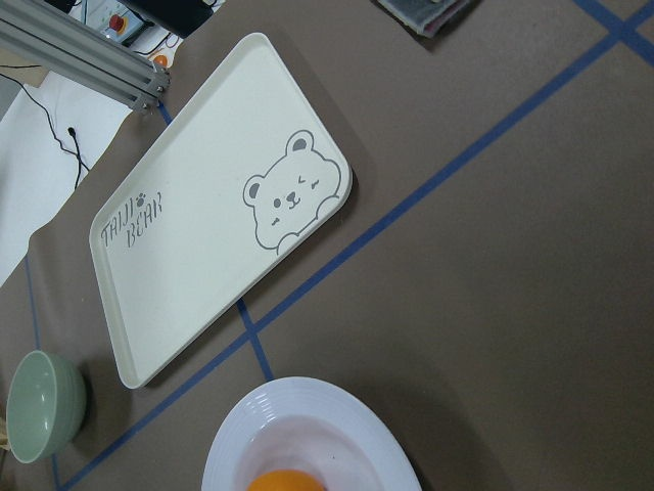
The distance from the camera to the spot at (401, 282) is 0.38 m.
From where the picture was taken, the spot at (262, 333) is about 0.46 m away.
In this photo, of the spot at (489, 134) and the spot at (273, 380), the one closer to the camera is the spot at (489, 134).
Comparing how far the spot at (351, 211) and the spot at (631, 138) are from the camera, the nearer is the spot at (631, 138).
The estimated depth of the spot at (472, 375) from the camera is 0.33 m.
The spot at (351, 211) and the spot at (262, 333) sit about 0.15 m from each other.
